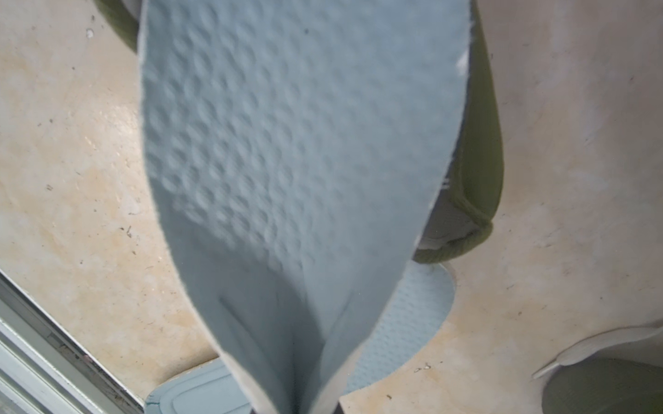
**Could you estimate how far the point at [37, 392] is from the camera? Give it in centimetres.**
That's 22.0 centimetres.

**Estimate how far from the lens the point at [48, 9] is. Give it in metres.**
The point at [48, 9] sits about 0.153 metres away.

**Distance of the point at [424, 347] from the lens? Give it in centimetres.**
The depth is 22.1 centimetres.

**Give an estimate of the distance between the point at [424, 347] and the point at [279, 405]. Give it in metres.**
About 0.171 metres apart.

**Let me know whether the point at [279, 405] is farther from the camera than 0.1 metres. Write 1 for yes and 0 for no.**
0

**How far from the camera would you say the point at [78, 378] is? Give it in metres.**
The camera is 0.225 metres from the point at [78, 378].

